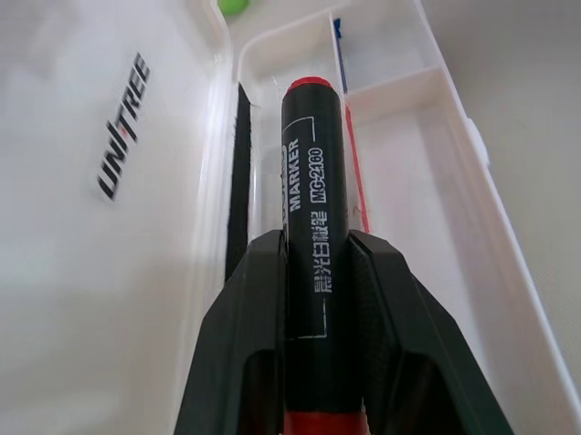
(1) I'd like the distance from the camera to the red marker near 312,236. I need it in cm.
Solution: 8.8 cm
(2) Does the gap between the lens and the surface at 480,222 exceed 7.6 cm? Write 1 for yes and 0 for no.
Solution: 1
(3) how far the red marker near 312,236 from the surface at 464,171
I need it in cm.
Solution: 8.2 cm
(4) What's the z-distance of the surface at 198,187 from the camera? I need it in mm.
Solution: 153 mm
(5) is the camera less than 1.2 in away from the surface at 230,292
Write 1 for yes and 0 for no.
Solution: 0
